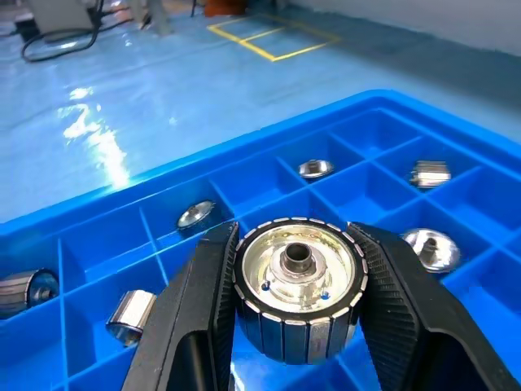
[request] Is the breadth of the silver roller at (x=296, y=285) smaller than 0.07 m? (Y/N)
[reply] Y.
